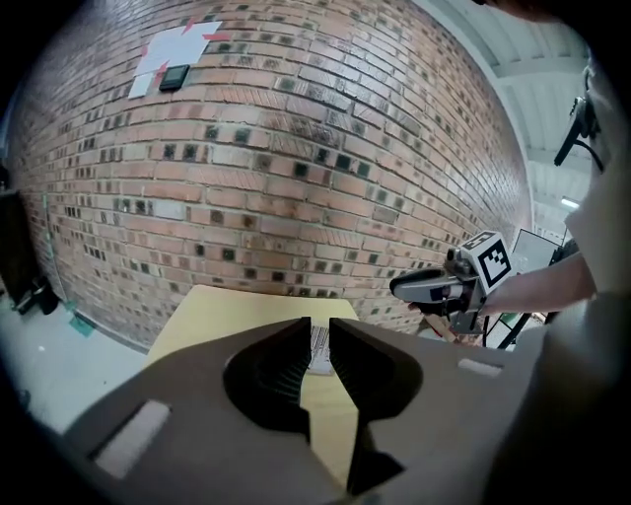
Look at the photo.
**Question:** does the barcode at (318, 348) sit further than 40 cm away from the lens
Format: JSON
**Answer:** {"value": false}

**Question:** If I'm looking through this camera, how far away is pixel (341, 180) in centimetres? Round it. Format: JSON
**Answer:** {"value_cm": 44}

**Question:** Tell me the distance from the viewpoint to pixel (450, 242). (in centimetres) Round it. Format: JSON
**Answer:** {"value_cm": 69}

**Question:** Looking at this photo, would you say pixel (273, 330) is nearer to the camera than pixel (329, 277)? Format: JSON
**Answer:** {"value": true}

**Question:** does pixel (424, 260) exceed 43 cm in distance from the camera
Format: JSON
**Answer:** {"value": true}

